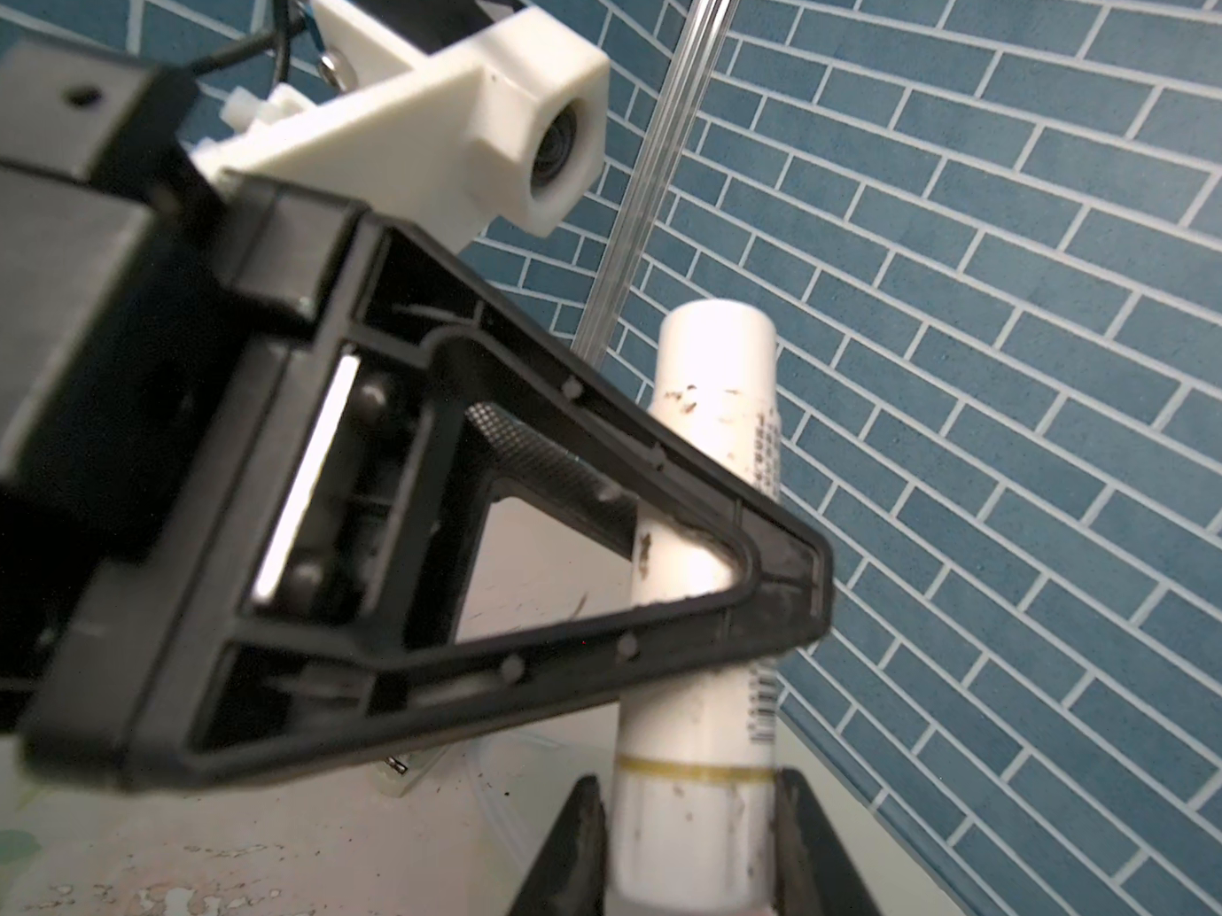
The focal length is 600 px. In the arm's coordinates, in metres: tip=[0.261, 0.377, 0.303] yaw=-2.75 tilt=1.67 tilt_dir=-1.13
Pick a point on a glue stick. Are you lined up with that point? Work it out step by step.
Glue stick: pixel (712, 419)
Spot straight below the gripper: (673, 803)
Error right in the image: about -0.015 m (measured in the arm's xy plane; from this camera angle, the point appears right of the landing spot)
Error up in the image: about 0.027 m
Image right, in the arm's axes = (cos(yaw), sin(yaw)) = (cos(-2.75), sin(-2.75)) = (-0.924, -0.382)
Image up, in the arm's axes = (-sin(yaw), cos(yaw)) = (0.382, -0.924)
Move = error right * image right + error up * image up = -0.015 * (-0.924, -0.382) + 0.027 * (0.382, -0.924) = (0.024, -0.019) m
Target = tip + move = (0.261, 0.377) + (0.024, -0.019) = (0.285, 0.358) m
Distance to move = sqrt(0.024^2 + (-0.019)^2) = 0.031 m
Lined up (within 0.02 m)? 0.031 >= 0.02, so no
